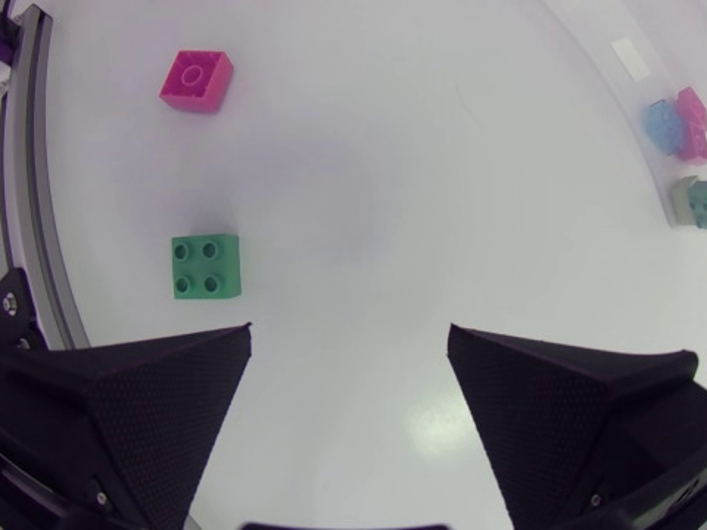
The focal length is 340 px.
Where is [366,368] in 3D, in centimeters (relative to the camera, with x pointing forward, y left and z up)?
(17.3, -0.7, -5.5)

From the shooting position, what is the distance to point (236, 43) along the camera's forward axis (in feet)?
0.54

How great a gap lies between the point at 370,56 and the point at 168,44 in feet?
0.46

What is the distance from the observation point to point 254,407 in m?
0.17

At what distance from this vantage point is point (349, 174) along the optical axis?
0.17 meters

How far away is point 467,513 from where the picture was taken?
177mm

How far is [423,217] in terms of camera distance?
0.17 meters

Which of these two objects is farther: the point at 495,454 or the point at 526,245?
the point at 526,245

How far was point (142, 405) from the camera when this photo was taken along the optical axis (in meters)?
0.05

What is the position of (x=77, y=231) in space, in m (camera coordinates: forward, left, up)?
(0.168, 0.185, 0.019)

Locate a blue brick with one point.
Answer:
[659, 119]

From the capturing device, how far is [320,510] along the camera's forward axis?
0.574 feet

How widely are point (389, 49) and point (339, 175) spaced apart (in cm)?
8.6

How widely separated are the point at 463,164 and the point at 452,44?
0.08 metres

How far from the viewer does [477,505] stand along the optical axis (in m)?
0.18

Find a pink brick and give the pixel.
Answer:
(693, 131)

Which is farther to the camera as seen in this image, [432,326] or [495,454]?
[432,326]
